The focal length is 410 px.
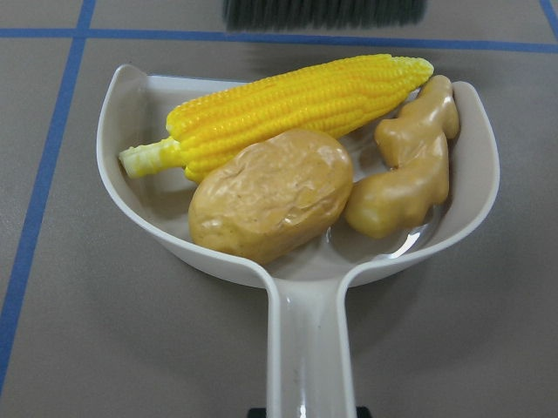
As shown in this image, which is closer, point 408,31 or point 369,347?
point 369,347

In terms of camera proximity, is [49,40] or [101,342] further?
[49,40]

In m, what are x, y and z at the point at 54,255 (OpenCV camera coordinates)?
(-0.129, 0.025, 0.232)

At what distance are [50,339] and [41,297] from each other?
0.024 meters

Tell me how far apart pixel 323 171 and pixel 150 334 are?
12.5cm

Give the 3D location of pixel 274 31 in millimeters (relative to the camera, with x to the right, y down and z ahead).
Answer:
(-4, -143, 323)

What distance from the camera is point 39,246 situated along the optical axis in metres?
0.234

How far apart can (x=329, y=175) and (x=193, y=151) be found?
0.240 ft

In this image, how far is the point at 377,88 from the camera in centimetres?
24.3

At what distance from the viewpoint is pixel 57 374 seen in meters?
0.205

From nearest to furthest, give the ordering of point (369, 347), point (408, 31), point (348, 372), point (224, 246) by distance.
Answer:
1. point (348, 372)
2. point (224, 246)
3. point (369, 347)
4. point (408, 31)

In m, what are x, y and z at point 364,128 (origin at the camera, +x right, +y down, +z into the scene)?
(0.056, -0.054, 0.266)

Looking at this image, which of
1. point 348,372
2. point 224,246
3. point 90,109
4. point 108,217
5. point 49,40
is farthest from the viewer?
point 49,40

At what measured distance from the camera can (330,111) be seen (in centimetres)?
23.2

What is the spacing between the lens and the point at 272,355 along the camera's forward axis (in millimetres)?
143

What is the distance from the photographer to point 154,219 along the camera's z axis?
0.764 feet

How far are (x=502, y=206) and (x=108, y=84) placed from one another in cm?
28.3

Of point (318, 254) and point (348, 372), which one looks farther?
point (318, 254)

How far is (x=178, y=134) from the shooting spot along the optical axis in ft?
0.711

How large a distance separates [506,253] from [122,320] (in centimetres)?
22.8

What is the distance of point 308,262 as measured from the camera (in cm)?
23.0

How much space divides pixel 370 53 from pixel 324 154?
6.09 inches

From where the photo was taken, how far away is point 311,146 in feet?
0.686
